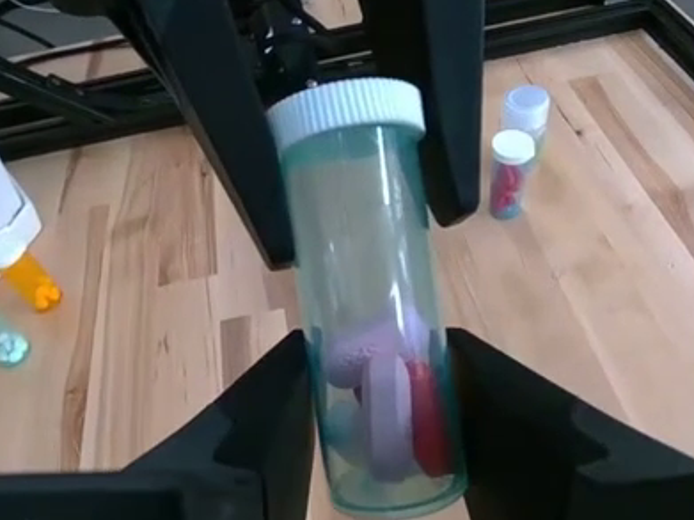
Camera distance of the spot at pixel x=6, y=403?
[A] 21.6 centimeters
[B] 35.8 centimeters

[B] 35.8 centimeters

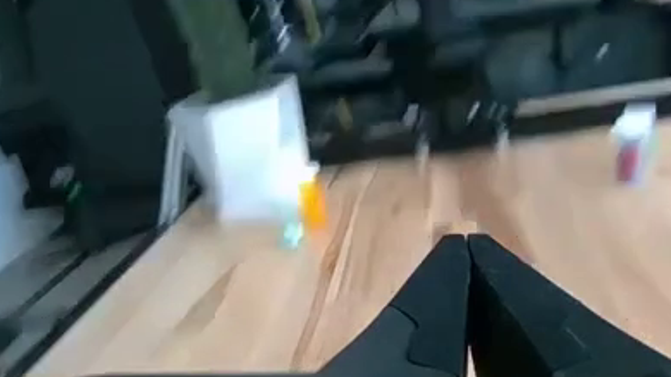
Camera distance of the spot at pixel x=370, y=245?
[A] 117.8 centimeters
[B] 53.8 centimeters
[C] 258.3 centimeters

[B] 53.8 centimeters

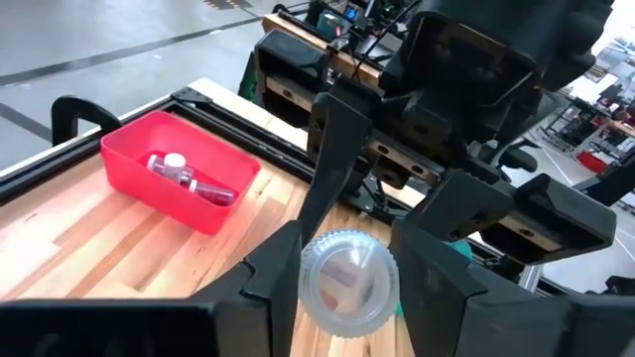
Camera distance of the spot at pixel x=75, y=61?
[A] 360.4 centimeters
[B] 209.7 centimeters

[B] 209.7 centimeters

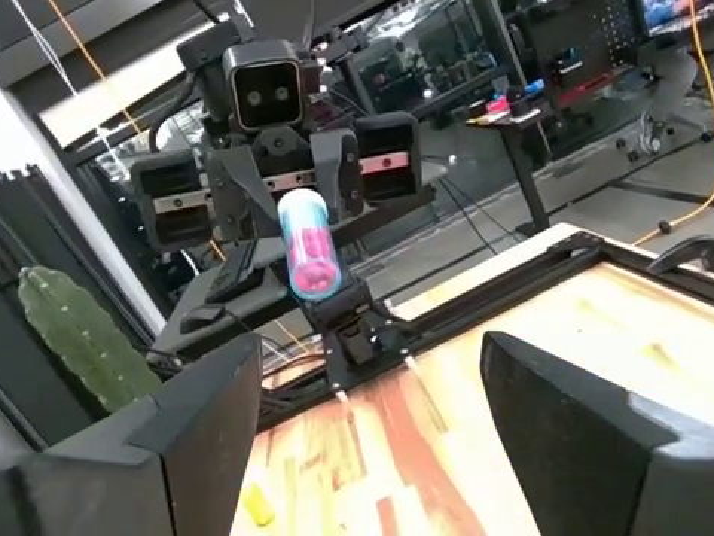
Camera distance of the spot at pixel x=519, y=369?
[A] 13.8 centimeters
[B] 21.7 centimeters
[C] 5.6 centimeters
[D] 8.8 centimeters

[D] 8.8 centimeters

